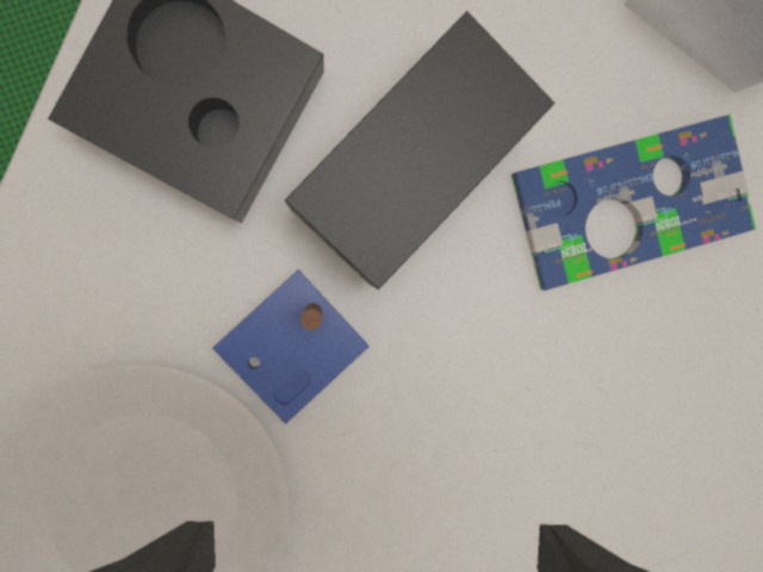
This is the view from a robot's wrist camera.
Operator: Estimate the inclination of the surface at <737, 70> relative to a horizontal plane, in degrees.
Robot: 90 degrees
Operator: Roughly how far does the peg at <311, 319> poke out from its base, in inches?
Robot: 1.7 in
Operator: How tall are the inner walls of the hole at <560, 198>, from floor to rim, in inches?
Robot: 0.2 in
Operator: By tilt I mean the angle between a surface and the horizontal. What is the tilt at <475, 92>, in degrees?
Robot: 0 degrees
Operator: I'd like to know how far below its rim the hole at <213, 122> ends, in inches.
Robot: 1.0 in
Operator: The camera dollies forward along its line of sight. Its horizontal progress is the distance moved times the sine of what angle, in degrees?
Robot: 6 degrees
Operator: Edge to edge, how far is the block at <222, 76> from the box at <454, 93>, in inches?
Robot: 0.9 in
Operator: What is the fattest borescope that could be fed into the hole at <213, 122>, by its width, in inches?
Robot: 1.1 in
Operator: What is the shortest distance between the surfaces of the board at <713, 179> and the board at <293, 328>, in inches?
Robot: 4.6 in
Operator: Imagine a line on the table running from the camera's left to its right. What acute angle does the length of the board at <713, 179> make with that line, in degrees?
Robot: 15 degrees
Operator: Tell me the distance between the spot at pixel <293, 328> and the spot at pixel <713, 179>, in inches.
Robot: 11.2 in
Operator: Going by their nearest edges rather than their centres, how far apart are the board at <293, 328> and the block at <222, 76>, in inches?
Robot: 1.7 in
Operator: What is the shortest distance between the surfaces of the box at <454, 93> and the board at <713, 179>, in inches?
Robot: 0.7 in
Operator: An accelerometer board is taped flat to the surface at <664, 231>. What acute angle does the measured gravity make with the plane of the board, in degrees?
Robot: 90 degrees
